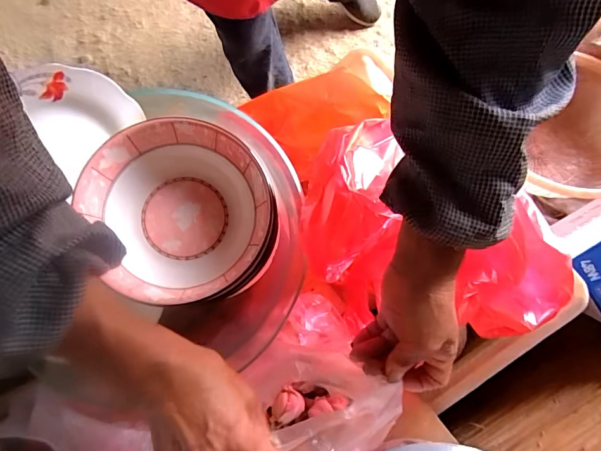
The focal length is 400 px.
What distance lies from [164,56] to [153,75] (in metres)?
0.069

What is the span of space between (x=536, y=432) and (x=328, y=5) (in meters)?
1.209

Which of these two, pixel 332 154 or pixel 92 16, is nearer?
pixel 332 154

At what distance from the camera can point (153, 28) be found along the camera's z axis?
1216mm

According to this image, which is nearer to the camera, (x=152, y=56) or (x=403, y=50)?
(x=403, y=50)

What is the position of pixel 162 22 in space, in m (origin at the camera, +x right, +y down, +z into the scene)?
(-0.425, -0.625, 1.225)

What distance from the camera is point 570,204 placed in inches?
29.95

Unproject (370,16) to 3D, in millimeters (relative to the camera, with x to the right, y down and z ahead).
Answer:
(211, -627, 1191)

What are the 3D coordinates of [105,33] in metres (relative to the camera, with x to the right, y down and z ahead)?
(-0.591, -0.581, 1.205)

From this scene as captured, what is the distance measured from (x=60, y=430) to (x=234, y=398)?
21.4 cm

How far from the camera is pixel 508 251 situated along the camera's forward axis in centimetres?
36.1

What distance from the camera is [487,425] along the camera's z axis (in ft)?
2.208

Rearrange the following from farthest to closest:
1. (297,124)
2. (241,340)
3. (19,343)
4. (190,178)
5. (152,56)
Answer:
1. (152,56)
2. (297,124)
3. (241,340)
4. (190,178)
5. (19,343)

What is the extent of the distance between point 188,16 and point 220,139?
1.054 m

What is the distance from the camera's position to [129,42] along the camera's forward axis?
1.211m

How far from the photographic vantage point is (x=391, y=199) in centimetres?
31.5

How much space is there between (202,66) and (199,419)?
45.32 inches

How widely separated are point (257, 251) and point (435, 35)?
22.1 cm

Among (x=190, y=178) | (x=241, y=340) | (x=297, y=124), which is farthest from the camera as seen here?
(x=297, y=124)

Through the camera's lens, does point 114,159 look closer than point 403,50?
No

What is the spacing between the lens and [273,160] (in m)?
0.451

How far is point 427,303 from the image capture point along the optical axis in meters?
0.305

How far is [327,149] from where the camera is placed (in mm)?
454
